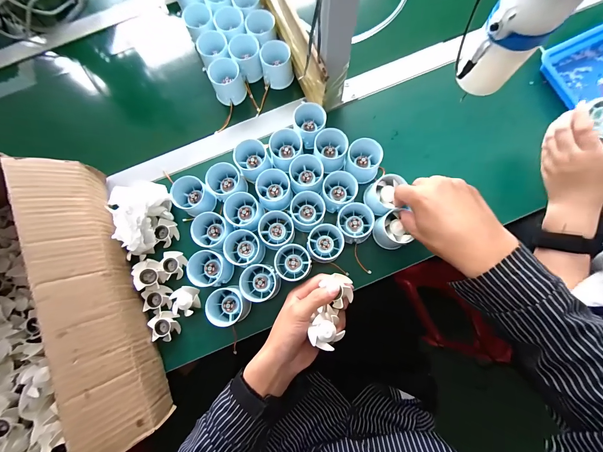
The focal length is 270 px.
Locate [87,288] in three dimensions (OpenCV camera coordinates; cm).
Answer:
(-28.2, 8.3, 35.4)

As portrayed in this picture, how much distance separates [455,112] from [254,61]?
35.4cm

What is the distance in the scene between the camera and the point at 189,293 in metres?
0.418

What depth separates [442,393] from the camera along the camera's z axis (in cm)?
73.5

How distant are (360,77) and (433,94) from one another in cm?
12.9

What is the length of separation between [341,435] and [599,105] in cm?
60.8

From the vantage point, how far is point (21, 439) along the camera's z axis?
1.152 ft

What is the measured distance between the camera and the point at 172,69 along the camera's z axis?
0.974 m

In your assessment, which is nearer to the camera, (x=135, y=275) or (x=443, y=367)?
(x=135, y=275)

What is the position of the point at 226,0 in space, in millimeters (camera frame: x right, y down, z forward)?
(-136, -408, 486)

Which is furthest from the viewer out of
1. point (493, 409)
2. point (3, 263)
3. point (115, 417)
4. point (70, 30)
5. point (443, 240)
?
point (493, 409)

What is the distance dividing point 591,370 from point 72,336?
0.545 metres

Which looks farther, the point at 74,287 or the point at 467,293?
the point at 74,287

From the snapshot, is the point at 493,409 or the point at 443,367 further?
the point at 443,367

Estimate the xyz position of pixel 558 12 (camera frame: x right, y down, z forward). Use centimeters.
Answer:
(20.7, -17.2, 21.7)

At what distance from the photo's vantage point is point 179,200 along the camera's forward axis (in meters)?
0.422

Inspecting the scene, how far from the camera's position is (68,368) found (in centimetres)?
30.8

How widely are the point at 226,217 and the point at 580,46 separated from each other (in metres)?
0.703

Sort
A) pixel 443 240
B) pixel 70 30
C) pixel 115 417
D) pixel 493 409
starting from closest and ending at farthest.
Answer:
pixel 443 240, pixel 115 417, pixel 70 30, pixel 493 409

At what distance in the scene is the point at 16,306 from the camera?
406 mm

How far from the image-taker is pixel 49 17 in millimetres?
539

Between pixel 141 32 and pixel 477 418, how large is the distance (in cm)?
148.0

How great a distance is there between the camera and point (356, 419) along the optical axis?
0.471m
